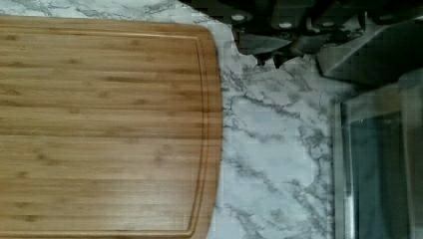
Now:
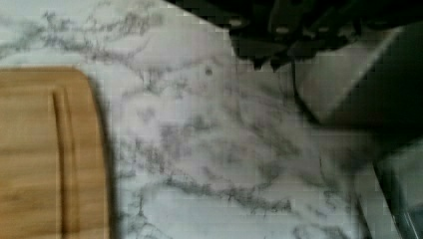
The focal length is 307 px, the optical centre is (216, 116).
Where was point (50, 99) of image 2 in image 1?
[194, 45]
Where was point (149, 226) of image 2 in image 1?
[234, 115]
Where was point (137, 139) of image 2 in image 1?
[231, 72]
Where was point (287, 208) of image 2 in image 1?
[298, 117]
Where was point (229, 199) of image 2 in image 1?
[272, 109]
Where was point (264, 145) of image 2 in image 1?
[294, 85]
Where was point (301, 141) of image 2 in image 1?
[313, 86]
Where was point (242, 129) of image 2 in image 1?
[284, 75]
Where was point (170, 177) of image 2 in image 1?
[245, 94]
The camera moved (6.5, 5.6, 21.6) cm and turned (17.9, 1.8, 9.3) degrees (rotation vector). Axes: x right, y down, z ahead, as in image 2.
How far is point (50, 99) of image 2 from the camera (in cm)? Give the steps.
Match in image 1: (194, 45)
Lens distortion: small
Corrected for the turn = (194, 45) rotated by (-17.9, -1.8, -9.3) degrees = (182, 147)
Parallax in x = 182 - 50 = 132 px
Pixels from centre = 182 - 216 = -34 px
Depth = (focal length × move right - pixels from centre × move ahead) / parallax = (307 × 6.5 - (-34) × 21.6) / 132 = (1995.5 - (-734.4)) / 132 = 2729.9 / 132 = 20.7 cm
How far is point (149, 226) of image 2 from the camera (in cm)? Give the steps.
Match in image 1: (234, 115)
Lens distortion: small
Corrected for the turn = (234, 115) rotated by (-17.9, -1.8, -9.3) degrees = (233, 211)
Parallax in x = 233 - 149 = 84 px
Pixels from centre = 233 - 216 = 17 px
Depth = (focal length × move right - pixels from centre × move ahead) / parallax = (307 × 6.5 - 17 × 21.6) / 84 = (1995.5 - 367.2) / 84 = 1628.3 / 84 = 19.4 cm
